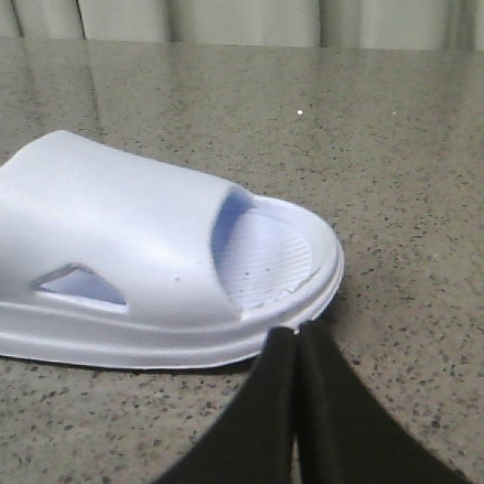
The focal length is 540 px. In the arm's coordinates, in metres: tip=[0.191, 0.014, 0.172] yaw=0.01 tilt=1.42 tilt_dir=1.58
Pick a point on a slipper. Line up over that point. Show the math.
Slipper: pixel (130, 251)
Spot straight below the gripper: below the image
Gap right in the image ≈ -0.055 m
Gap up in the image ≈ 0.066 m
Image right, in the arm's axes = (cos(yaw), sin(yaw)) = (cos(0.01), sin(0.01)) = (1.000, 0.010)
Image up, in the arm's axes = (-sin(yaw), cos(yaw)) = (-0.010, 1.000)
Move = gap right × image right + gap up × image up = -0.055 × (1.000, 0.010) + 0.066 × (-0.010, 1.000) = (-0.056, 0.065) m
New position = tip + move = (0.191, 0.014) + (-0.056, 0.065) = (0.135, 0.079) m
Distance to move = √((-0.056)² + 0.065²) = 0.086 m
Lined up before the move (within 0.02 m)? 0.086 ≥ 0.02, so no
